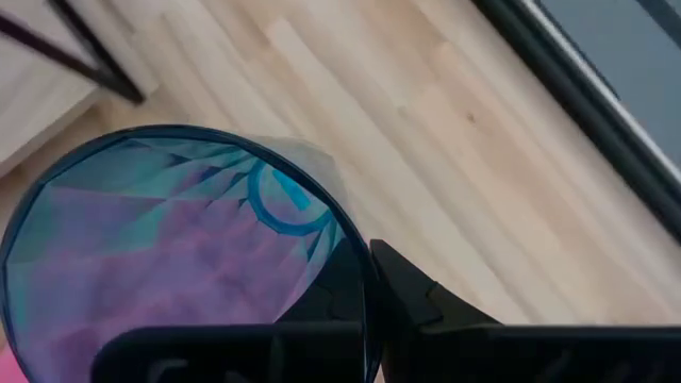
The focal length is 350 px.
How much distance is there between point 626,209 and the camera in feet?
0.936

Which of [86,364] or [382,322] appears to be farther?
[86,364]

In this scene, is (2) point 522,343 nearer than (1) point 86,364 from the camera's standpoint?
Yes

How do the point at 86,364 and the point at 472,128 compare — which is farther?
the point at 472,128

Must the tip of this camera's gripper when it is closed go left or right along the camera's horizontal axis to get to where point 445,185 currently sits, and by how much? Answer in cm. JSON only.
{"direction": "right", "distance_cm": 7.9}

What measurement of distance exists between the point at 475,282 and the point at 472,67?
181 mm

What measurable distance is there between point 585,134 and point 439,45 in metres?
0.145

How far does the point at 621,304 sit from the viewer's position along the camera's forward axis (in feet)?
0.922

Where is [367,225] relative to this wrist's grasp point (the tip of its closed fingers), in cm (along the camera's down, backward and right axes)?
(0.7, -17.6, 1.4)

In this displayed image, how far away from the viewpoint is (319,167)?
285mm

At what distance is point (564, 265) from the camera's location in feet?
0.928

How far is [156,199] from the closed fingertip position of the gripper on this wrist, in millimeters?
83

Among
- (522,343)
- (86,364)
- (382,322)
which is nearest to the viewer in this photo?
(522,343)

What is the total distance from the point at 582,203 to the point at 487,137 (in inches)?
3.80

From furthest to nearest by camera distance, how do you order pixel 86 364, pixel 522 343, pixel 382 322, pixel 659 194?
pixel 659 194 > pixel 86 364 > pixel 382 322 > pixel 522 343

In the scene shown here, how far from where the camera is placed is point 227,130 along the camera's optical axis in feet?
0.949

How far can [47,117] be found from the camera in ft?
0.806

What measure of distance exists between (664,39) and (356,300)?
388 mm

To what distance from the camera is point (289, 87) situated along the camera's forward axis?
292 mm

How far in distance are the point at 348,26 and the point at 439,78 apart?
3.56 inches

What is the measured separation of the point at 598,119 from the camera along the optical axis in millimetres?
276

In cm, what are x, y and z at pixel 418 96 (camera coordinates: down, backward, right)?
(-8.4, -29.2, 6.9)

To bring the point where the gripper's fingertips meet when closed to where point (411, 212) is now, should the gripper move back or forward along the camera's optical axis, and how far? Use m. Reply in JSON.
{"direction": "forward", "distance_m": 0.177}

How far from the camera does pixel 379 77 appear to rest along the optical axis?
293 millimetres

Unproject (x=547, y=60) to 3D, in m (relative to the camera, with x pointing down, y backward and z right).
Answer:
(-0.110, -0.279, 0.172)

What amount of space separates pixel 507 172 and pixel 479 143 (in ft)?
0.111

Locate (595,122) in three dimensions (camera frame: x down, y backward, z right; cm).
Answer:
(-5.8, -27.7, 21.0)
